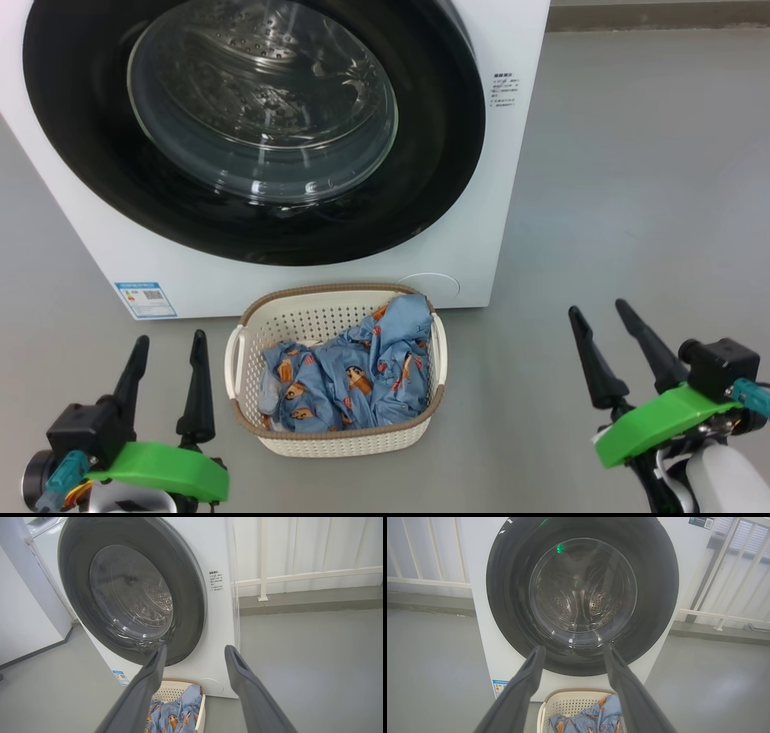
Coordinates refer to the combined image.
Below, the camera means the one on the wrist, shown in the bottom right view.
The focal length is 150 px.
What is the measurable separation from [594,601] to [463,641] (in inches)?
34.00

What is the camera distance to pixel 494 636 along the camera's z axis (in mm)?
419

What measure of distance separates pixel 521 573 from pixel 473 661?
0.627 m

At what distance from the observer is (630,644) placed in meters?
0.420

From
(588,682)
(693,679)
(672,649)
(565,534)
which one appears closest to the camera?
(565,534)

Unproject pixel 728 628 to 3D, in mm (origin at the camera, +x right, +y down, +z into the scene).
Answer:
(1340, 69, 1264)

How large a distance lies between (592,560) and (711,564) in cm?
120.1

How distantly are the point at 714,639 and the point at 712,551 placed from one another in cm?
71.9

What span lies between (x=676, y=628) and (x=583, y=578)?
1.224m

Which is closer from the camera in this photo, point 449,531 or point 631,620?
point 631,620

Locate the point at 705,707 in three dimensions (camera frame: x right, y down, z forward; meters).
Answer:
(0.579, 0.394, 0.641)

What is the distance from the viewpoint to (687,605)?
4.110 ft

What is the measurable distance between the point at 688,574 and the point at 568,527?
32.2 cm

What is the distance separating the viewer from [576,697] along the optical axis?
20.12 inches

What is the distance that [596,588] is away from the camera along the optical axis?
1.339 ft

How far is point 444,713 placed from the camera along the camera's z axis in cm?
48.7

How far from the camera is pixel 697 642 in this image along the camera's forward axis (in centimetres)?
119.7

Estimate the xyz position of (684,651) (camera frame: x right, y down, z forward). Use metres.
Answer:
(0.775, 0.224, 1.063)

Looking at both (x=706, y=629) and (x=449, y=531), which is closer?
(x=449, y=531)

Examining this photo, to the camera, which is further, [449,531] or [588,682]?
[449,531]

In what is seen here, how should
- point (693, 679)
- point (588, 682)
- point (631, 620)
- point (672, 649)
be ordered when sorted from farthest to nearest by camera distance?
point (672, 649) > point (693, 679) > point (588, 682) > point (631, 620)

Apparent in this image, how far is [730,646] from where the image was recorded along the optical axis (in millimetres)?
1208

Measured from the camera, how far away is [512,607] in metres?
0.369
